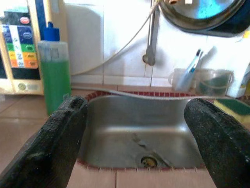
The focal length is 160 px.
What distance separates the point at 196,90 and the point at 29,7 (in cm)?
54.2

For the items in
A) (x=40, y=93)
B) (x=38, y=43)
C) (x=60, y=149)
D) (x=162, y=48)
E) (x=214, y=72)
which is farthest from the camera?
(x=162, y=48)

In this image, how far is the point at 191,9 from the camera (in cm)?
47.1

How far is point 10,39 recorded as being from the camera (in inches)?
14.45

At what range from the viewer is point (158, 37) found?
561 mm

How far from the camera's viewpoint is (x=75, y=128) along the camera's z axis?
0.260 feet

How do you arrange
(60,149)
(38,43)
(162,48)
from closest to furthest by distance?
(60,149), (38,43), (162,48)

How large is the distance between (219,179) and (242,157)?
1.8 centimetres

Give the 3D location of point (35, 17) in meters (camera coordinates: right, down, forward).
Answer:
(-0.204, -0.169, 0.353)

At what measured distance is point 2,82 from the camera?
40.8 centimetres

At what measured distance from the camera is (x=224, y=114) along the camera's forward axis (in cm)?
7.7

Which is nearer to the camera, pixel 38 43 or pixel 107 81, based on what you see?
pixel 38 43

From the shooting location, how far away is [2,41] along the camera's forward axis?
367mm

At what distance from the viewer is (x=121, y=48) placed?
0.55 meters

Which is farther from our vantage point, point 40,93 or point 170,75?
point 170,75

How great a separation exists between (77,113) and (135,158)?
0.46 m

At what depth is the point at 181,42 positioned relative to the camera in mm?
574

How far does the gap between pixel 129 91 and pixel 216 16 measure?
35.8cm

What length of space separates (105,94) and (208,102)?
464mm

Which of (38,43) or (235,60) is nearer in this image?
(38,43)

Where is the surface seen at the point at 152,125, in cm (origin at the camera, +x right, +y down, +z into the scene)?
(10.0, 12.3, 59.6)

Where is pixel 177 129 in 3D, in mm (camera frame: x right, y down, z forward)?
(195, 137, 595)

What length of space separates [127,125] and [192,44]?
0.38m
